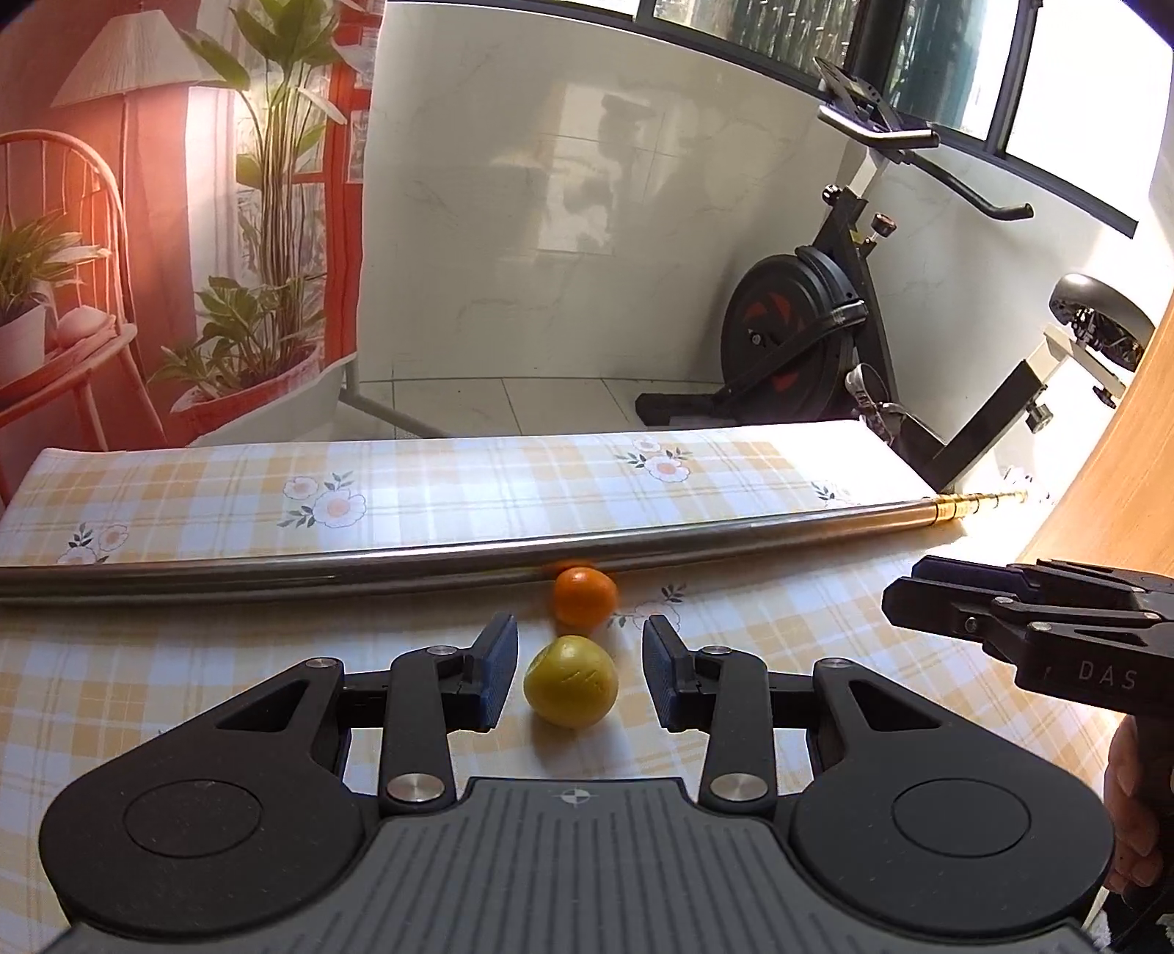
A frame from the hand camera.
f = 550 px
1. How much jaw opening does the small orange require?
38 mm.
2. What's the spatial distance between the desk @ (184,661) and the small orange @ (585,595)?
239 mm.
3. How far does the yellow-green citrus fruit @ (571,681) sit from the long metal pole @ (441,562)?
109 mm.
